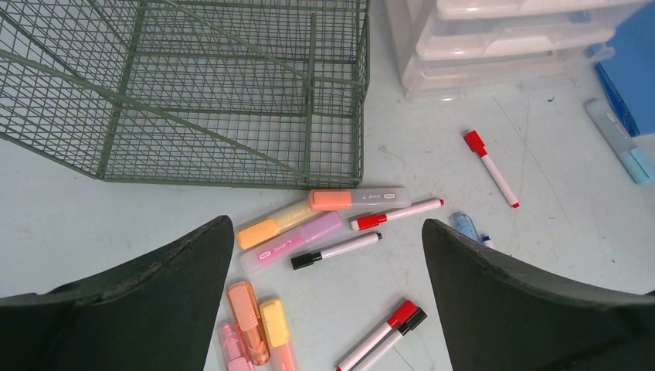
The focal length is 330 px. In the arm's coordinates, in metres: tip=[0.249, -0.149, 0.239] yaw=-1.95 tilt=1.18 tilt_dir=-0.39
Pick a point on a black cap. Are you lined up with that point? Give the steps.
Black cap: pixel (303, 260)
Where the gripper would land, going straight down: (322, 263)
Offset right in the image ≈ -0.019 m
Offset up in the image ≈ 0.002 m
Image right, in the arm's axes = (cos(yaw), sin(yaw)) = (cos(-1.95), sin(-1.95)) = (-0.370, -0.929)
Image up, in the arm's axes = (-sin(yaw), cos(yaw)) = (0.929, -0.370)
Move = offset right × image right + offset up × image up = -0.019 × (-0.370, -0.929) + 0.002 × (0.929, -0.370) = (0.009, 0.017) m
Target = tip + move = (0.249, -0.149) + (0.009, 0.017) = (0.258, -0.132) m
Distance to move = √(0.009² + 0.017²) = 0.019 m
Lined up (within 0.02 m)? 0.019 < 0.02, so yes
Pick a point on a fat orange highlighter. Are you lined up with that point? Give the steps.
Fat orange highlighter: pixel (242, 299)
Where the gripper would land, going straight down: (322, 263)
Offset right in the image ≈ -0.084 m
Offset up in the image ≈ -0.038 m
Image right, in the arm's axes = (cos(yaw), sin(yaw)) = (cos(-1.95), sin(-1.95)) = (-0.370, -0.929)
Image up, in the arm's axes = (-sin(yaw), cos(yaw)) = (0.929, -0.370)
Move = offset right × image right + offset up × image up = -0.084 × (-0.370, -0.929) + (-0.038) × (0.929, -0.370) = (-0.004, 0.092) m
Target = tip + move = (0.249, -0.149) + (-0.004, 0.092) = (0.245, -0.057) m
Distance to move = √((-0.004)² + 0.092²) = 0.092 m
Lined up (within 0.02 m)? 0.092 ≥ 0.02, so no
